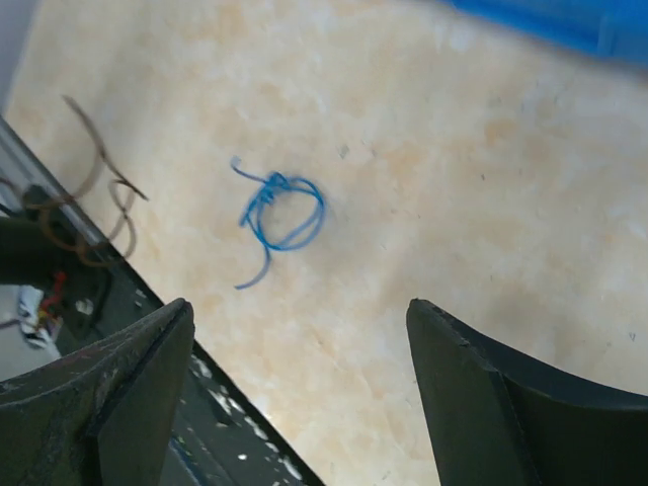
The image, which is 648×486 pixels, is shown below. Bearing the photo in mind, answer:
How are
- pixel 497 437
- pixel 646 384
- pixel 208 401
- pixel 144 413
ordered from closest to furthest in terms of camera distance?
pixel 497 437, pixel 144 413, pixel 646 384, pixel 208 401

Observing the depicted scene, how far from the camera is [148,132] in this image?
369 mm

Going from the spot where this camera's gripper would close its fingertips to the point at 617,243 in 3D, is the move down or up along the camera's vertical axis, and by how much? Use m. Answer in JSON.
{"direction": "up", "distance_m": 0.021}

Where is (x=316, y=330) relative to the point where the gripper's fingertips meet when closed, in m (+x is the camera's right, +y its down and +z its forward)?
(0.003, 0.030, 0.108)

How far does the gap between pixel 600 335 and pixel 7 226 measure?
442 millimetres

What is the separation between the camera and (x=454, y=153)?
0.220 metres

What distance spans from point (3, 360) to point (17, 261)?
0.579 feet

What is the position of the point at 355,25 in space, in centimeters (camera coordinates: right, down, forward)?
(1.9, -12.9, 26.0)

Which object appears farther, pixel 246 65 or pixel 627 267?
pixel 246 65

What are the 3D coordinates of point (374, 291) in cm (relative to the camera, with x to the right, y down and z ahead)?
(2.7, 2.6, 23.8)

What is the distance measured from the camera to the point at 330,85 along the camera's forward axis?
267mm

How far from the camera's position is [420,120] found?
23.2cm

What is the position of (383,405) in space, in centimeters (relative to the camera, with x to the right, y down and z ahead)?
(3.1, 8.5, 22.9)

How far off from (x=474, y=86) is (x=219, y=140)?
18.1 centimetres

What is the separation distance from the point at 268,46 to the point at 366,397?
0.235 meters

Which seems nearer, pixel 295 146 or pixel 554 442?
pixel 554 442

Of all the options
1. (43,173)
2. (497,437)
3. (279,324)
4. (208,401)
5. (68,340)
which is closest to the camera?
(497,437)

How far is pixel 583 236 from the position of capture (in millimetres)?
186

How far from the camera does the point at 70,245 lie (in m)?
0.409

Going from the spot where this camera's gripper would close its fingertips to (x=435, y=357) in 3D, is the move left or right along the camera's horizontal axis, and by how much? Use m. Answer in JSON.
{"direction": "right", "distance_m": 0.038}

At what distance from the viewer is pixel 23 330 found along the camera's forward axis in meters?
0.450

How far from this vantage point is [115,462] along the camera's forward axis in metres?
0.088

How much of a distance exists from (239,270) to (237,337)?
0.146ft

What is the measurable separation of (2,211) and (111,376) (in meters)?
0.553

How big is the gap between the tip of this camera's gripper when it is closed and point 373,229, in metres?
0.103

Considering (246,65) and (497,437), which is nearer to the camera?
(497,437)

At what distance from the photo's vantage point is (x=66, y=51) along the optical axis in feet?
1.535
